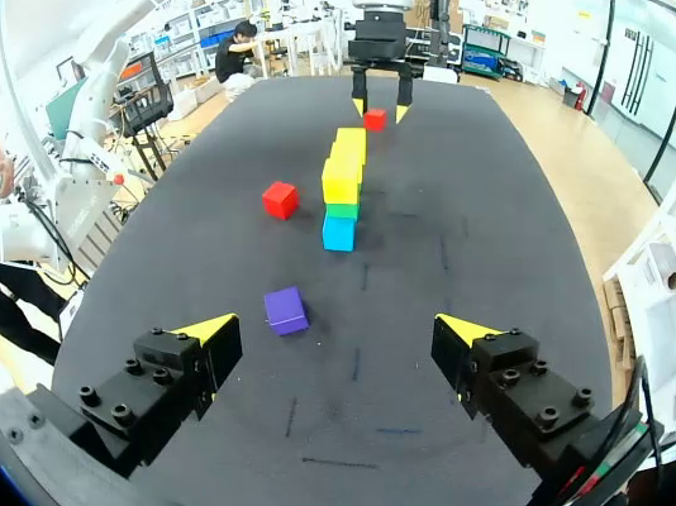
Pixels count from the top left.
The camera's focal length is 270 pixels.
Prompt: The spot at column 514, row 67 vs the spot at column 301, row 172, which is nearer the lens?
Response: Of the spot at column 514, row 67 and the spot at column 301, row 172, the shallower in depth is the spot at column 301, row 172.

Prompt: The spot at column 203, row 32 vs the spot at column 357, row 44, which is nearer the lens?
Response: Of the spot at column 203, row 32 and the spot at column 357, row 44, the shallower in depth is the spot at column 357, row 44.

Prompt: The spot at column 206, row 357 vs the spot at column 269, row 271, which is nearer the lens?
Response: Of the spot at column 206, row 357 and the spot at column 269, row 271, the shallower in depth is the spot at column 206, row 357.

